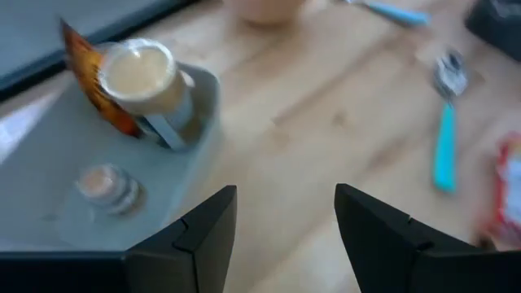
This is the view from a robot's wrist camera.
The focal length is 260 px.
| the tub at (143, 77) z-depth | 20.4 centimetres |
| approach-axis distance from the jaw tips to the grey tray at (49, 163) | 12.7 centimetres |
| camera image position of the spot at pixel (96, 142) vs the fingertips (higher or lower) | higher |
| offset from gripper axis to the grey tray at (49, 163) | 21.0 centimetres to the left, 4.0 centimetres down |
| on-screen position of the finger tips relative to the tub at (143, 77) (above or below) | below |
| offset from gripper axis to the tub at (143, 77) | 10.3 centimetres to the left, 3.8 centimetres up |
